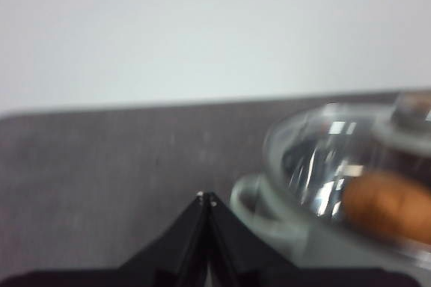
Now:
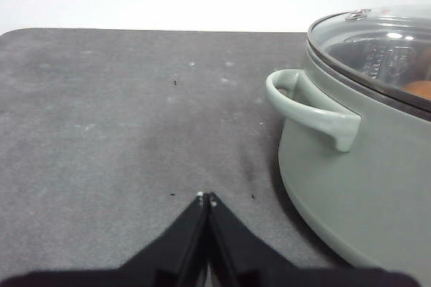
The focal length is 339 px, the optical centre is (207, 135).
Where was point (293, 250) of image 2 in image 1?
out of view
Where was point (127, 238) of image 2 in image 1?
out of view
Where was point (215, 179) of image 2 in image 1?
hidden
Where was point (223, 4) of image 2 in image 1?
[198, 80]
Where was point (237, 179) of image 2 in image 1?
hidden
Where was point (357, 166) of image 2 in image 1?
hidden
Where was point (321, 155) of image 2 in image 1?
hidden
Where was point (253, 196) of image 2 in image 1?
hidden
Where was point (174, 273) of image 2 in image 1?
on the gripper
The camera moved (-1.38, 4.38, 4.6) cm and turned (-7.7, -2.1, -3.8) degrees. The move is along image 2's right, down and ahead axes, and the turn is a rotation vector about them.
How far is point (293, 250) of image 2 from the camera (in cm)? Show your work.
Match in image 1: out of view, so can't triangulate
Estimated depth ≈ 26.4 cm
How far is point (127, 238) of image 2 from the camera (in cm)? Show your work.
Match in image 1: out of view, so can't triangulate
Estimated depth ≈ 26.8 cm
